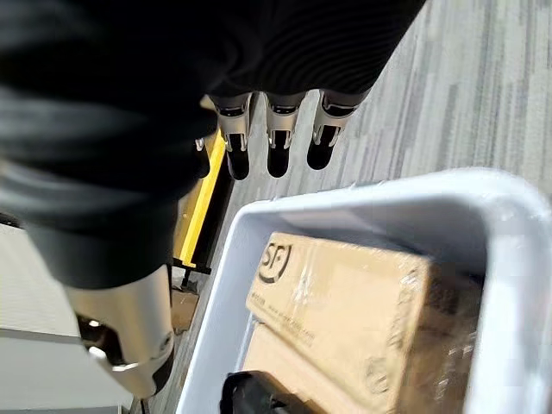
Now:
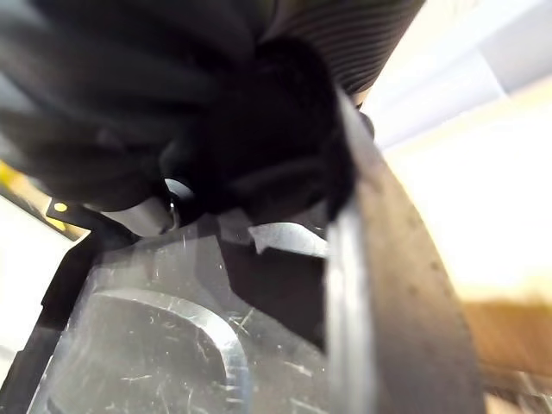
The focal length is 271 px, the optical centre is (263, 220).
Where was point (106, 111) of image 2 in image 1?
on the gripper
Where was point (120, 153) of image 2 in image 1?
on the gripper
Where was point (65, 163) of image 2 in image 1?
on the gripper
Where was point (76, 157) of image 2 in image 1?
on the gripper
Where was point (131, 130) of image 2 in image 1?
on the gripper
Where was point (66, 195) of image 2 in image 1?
on the gripper
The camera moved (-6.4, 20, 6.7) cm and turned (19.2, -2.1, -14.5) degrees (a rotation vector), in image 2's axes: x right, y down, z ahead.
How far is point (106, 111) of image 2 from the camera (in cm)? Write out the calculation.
Match in image 1: it moves with the camera, so can't triangulate
Estimated depth ≈ 5.4 cm
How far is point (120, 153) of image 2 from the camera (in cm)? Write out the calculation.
Match in image 1: it moves with the camera, so can't triangulate
Estimated depth ≈ 6.7 cm
